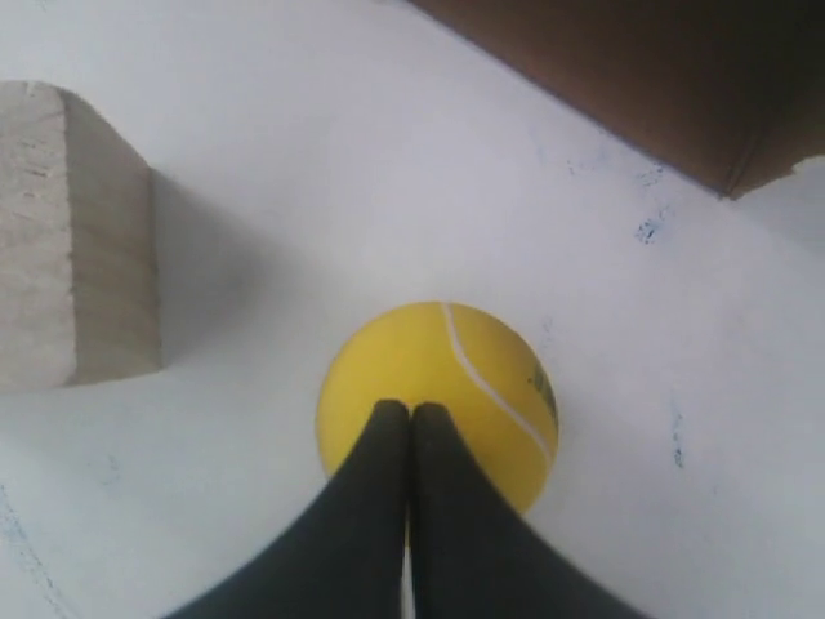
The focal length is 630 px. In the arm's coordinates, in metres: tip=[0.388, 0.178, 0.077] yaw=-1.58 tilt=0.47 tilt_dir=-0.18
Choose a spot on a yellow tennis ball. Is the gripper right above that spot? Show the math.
Yellow tennis ball: at (451, 355)
Going straight down, the gripper lands at: (384, 415)
Offset right in the image ~ 0.009 m
Offset up in the image ~ 0.018 m
Image right, in the arm's axes = (cos(yaw), sin(yaw)) = (cos(-1.58), sin(-1.58)) = (-0.009, -1.000)
Image up, in the arm's axes = (-sin(yaw), cos(yaw)) = (1.000, -0.009)
Move = offset right * image right + offset up * image up = 0.009 * (-0.009, -1.000) + 0.018 * (1.000, -0.009) = (0.018, -0.009) m
Goal = tip + move = (0.388, 0.178) + (0.018, -0.009) = (0.406, 0.169) m
Length of the move = sqrt(0.018**2 + (-0.009)**2) = 0.02012 m
Lined up (within 0.02 m)? 0.02012 >= 0.02, so no
